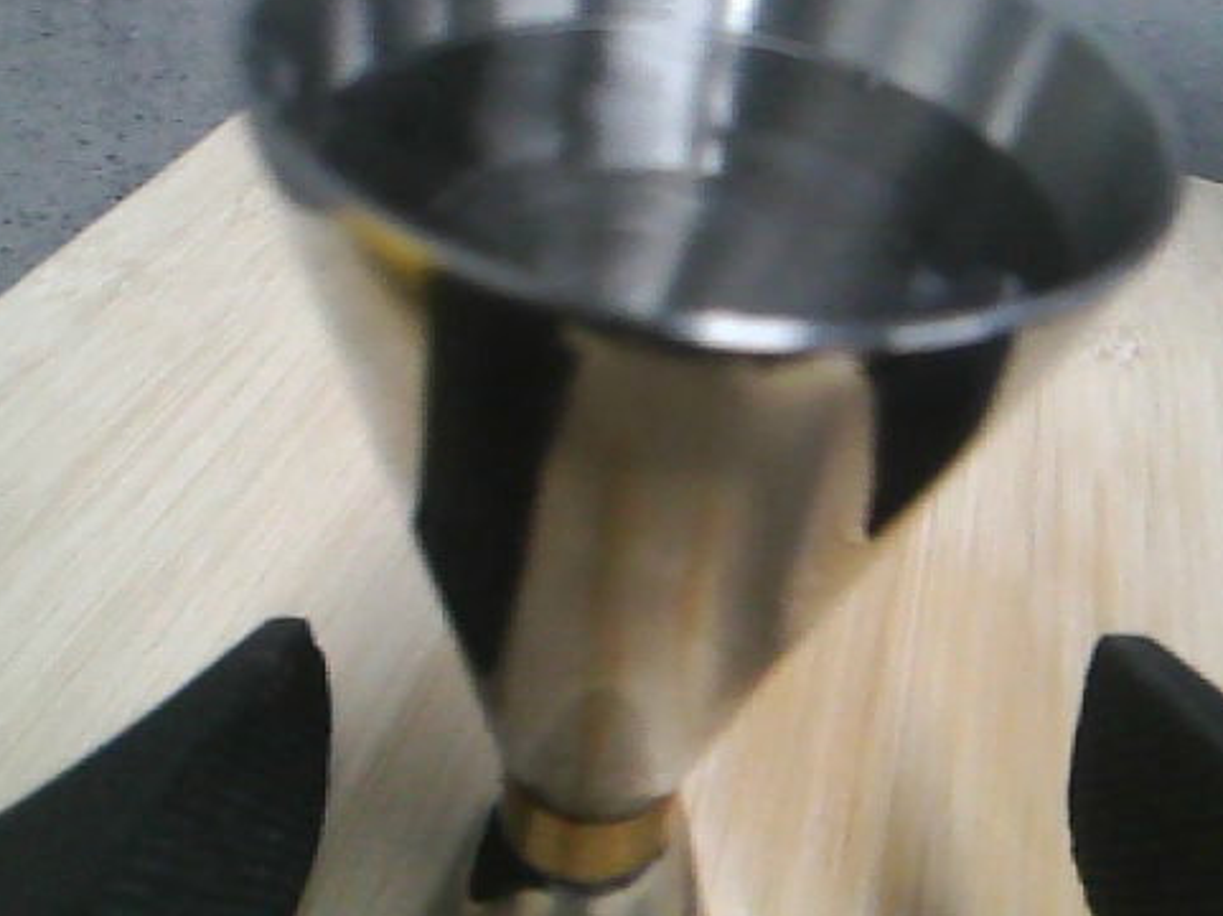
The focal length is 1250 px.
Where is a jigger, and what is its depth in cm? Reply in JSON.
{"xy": [703, 197], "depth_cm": 8.3}
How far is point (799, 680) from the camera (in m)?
0.178
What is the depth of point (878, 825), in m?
0.163
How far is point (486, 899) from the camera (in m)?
0.112
